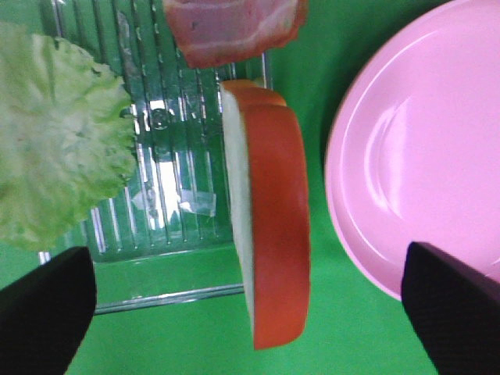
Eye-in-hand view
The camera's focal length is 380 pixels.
Question: Please report the left/right offset of the bacon from the gripper. Use inches.
Answer: Just about 0.7 inches left.

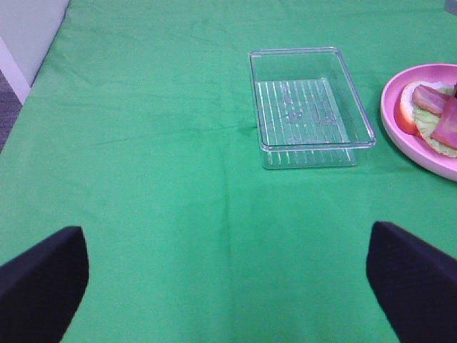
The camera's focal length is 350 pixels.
Question: Please report the left/right offset of the green cloth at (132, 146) from the gripper. Use inches.
Answer: Just about 4.8 inches left.

